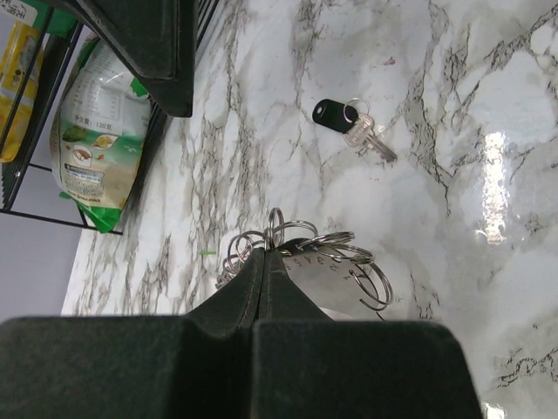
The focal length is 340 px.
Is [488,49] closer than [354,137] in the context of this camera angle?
Yes

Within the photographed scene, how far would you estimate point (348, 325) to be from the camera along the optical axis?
0.110 feet

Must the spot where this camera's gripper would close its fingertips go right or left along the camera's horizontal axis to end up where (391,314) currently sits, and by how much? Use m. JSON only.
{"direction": "right", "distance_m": 0.075}

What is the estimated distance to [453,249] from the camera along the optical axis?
195mm

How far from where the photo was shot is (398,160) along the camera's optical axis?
0.231 meters

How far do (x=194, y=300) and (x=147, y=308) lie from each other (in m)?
0.097

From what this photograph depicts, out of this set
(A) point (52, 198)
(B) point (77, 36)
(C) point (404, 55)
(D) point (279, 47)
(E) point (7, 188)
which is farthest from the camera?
(A) point (52, 198)

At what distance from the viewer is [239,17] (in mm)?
420

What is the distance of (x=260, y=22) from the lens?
0.385 m

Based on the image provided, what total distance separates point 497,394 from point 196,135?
0.381 meters

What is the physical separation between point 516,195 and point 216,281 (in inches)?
9.94

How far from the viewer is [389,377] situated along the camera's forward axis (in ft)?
0.100

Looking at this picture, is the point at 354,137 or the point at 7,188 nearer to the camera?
the point at 354,137

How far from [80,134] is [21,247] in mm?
284

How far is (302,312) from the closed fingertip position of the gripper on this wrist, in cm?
6.9

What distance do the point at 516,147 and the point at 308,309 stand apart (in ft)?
0.557

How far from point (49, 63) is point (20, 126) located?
3.20 inches

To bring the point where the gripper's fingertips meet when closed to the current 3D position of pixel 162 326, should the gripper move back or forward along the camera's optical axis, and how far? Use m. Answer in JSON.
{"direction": "back", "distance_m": 0.116}

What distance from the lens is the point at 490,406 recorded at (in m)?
0.167

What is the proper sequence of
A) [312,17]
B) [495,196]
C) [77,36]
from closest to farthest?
[495,196]
[312,17]
[77,36]

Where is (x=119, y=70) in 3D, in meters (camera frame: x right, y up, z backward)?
(-0.198, 0.175, -0.413)

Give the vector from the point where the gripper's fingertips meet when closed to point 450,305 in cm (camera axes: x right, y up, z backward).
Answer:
(10.1, -3.3, -4.1)

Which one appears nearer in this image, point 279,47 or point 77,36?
point 279,47

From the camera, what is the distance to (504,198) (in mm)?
184

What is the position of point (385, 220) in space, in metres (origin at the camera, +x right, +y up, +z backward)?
(0.070, -0.004, -0.228)

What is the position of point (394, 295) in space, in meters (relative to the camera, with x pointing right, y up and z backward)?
(0.070, -0.051, -0.212)

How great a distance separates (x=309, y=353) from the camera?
0.104 ft
